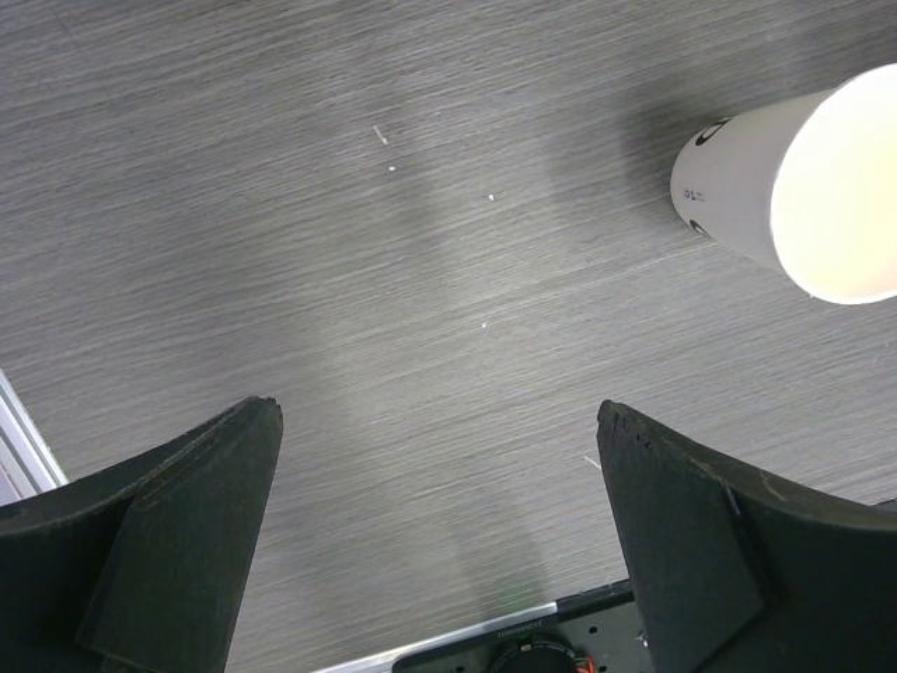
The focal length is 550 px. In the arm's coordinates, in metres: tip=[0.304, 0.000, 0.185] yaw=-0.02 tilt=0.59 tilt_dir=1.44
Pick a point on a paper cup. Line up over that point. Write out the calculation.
Paper cup: at (789, 182)
Where the gripper would land: (418, 286)
Error right in the image ≈ 0.136 m
Error up in the image ≈ 0.059 m
Image right, in the arm's axes = (cos(yaw), sin(yaw)) = (cos(-0.02), sin(-0.02)) = (1.000, -0.020)
Image up, in the arm's axes = (-sin(yaw), cos(yaw)) = (0.020, 1.000)
Move = error right × image right + error up × image up = 0.136 × (1.000, -0.020) + 0.059 × (0.020, 1.000) = (0.137, 0.056) m
Target = tip + move = (0.304, 0.000) + (0.137, 0.056) = (0.441, 0.056) m
Length of the move = √(0.137² + 0.056²) = 0.148 m
Lined up before moving (within 0.02 m)? 0.148 ≥ 0.02, so no
